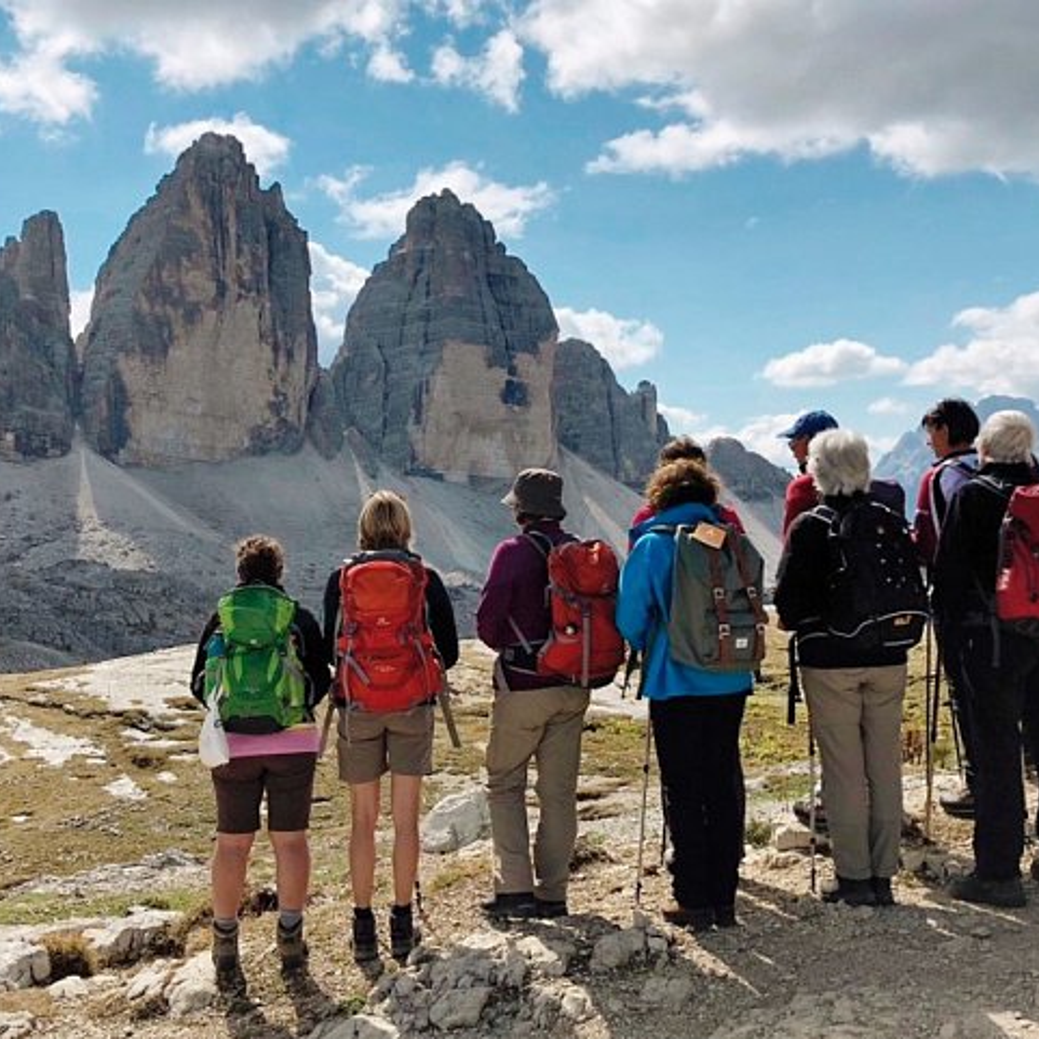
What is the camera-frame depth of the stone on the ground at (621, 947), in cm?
675.8
